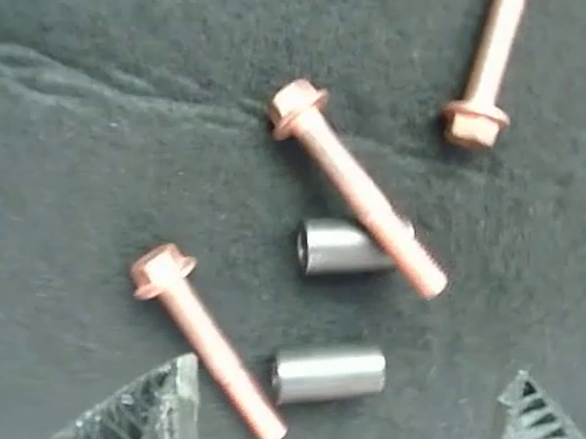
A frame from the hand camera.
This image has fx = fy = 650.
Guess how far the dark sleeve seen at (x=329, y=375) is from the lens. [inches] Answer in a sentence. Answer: The estimated depth of the dark sleeve seen at (x=329, y=375) from the camera is 8.0in.
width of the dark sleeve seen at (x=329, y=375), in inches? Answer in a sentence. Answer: The breadth of the dark sleeve seen at (x=329, y=375) is about 0.6in.
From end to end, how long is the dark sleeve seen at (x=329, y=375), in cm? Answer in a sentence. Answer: In real life, the dark sleeve seen at (x=329, y=375) is about 3.6cm long.
